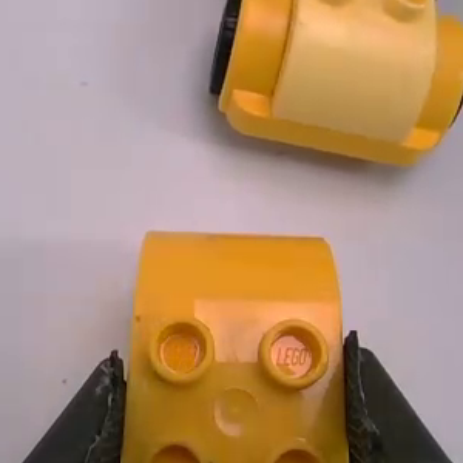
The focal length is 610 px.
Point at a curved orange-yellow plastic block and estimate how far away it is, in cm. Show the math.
Location: (233, 443)
Endpoints: (128, 386), (343, 386)
Size in pixels = 343 − 128 = 215 px
Real size ≈ 3.1 cm
Distance = focal length × real size / size in pixels = 610 × 3.1 / 215 = 8.8 cm
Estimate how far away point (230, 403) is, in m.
0.086
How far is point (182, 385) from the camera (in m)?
0.086
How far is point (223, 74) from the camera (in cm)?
14.6
